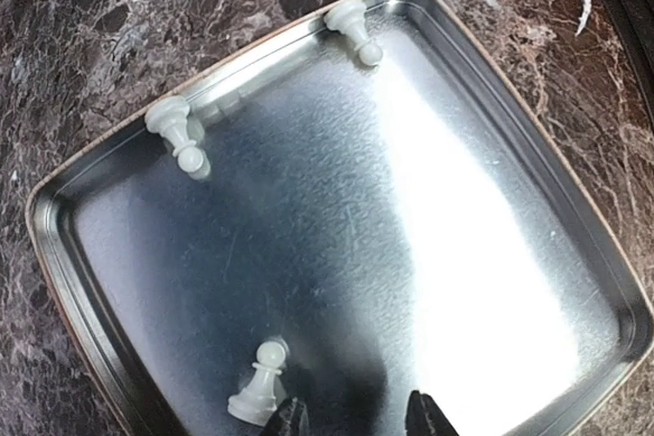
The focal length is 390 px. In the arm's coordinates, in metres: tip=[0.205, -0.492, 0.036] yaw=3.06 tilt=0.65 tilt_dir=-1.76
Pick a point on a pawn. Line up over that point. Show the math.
Pawn: at (252, 406)
Going straight down, the gripper lands at: (353, 396)
Offset right in the picture: about -0.031 m
Offset up in the picture: about -0.004 m
Picture right, in the arm's axes = (cos(yaw), sin(yaw)) = (cos(3.06), sin(3.06)) = (-0.997, 0.082)
Picture up, in the arm's axes = (-sin(yaw), cos(yaw)) = (-0.082, -0.997)
Move = offset right * picture right + offset up * picture up = -0.031 * (-0.997, 0.082) + (-0.004) * (-0.082, -0.997) = (0.031, 0.001) m
New position = tip + move = (0.205, -0.492) + (0.031, 0.001) = (0.236, -0.491) m
Distance to move = sqrt(0.031^2 + 0.001^2) = 0.031 m
Already lined up (within 0.02 m)? 0.031 >= 0.02, so no
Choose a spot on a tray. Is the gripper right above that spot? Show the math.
Tray: at (389, 219)
Going straight down, the gripper lands at: (353, 396)
Offset right in the picture: about 0.013 m
Offset up in the picture: about 0.055 m
Picture right, in the arm's axes = (cos(yaw), sin(yaw)) = (cos(3.06), sin(3.06)) = (-0.997, 0.082)
Picture up, in the arm's axes = (-sin(yaw), cos(yaw)) = (-0.082, -0.997)
Move = offset right * picture right + offset up * picture up = 0.013 * (-0.997, 0.082) + 0.055 * (-0.082, -0.997) = (-0.017, -0.054) m
New position = tip + move = (0.205, -0.492) + (-0.017, -0.054) = (0.188, -0.546) m
Distance to move = sqrt((-0.017)^2 + (-0.054)^2) = 0.057 m
Lined up (within 0.02 m)? 0.057 >= 0.02, so no
